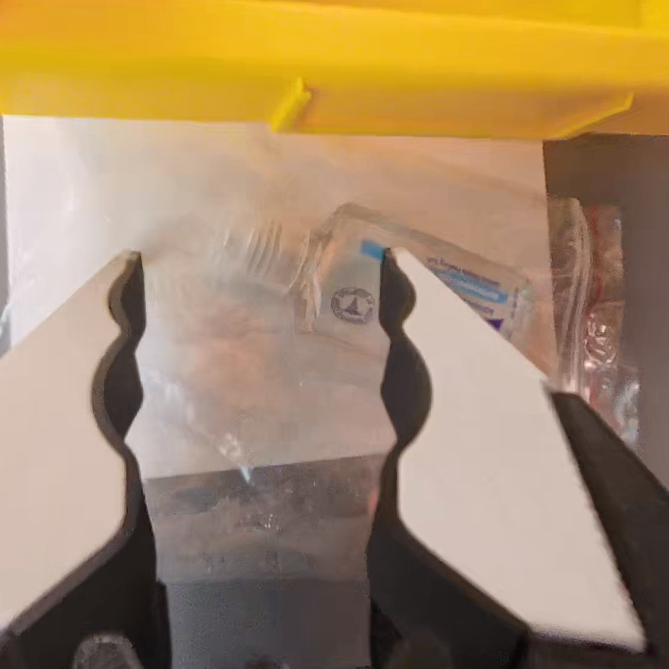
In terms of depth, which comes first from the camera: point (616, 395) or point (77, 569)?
Should be point (77, 569).
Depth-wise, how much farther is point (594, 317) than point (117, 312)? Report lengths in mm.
by 89 mm
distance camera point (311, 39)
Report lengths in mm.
Close to 116 mm.
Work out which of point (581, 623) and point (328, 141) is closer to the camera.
The closer one is point (581, 623).
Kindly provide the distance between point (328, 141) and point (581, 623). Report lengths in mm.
Close to 133 mm.
